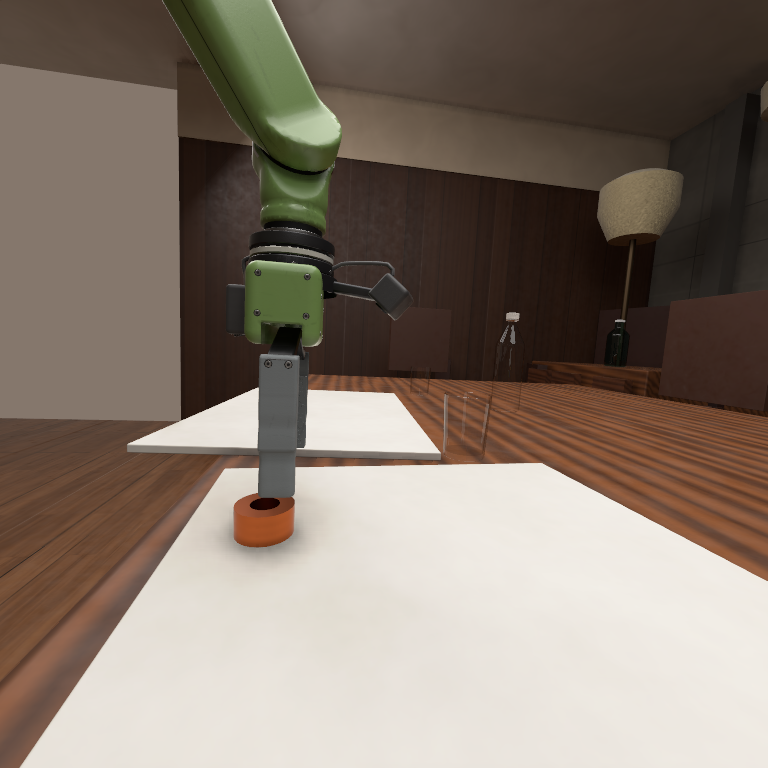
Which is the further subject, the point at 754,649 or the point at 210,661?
the point at 754,649

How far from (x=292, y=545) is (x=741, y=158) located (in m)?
4.490

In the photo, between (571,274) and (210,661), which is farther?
(571,274)

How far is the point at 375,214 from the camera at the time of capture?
336.1 cm

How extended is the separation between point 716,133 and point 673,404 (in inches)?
143.17

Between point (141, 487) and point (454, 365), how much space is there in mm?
2764

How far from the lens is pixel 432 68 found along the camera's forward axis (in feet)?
9.519

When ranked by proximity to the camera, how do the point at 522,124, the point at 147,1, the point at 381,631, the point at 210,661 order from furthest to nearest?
the point at 522,124 > the point at 147,1 > the point at 381,631 > the point at 210,661

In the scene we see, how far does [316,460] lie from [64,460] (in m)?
2.999

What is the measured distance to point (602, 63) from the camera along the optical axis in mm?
2765

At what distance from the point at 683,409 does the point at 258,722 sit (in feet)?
4.826

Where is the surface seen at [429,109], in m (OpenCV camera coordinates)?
(0.422, -2.546, 3.307)

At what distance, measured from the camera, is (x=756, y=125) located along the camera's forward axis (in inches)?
115.14

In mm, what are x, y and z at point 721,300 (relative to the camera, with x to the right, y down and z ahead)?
(1555, -385, 1643)

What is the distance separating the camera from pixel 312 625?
18.4 cm

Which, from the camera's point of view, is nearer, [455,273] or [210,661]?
[210,661]

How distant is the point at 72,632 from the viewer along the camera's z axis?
0.611 ft

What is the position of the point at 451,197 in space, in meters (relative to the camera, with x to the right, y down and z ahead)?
(0.652, -1.803, 3.447)

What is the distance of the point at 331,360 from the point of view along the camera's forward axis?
345.3 cm

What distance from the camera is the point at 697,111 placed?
3239 mm

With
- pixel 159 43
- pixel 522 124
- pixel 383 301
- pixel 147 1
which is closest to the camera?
pixel 383 301

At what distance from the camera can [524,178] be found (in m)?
3.510

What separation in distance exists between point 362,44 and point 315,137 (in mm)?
3442
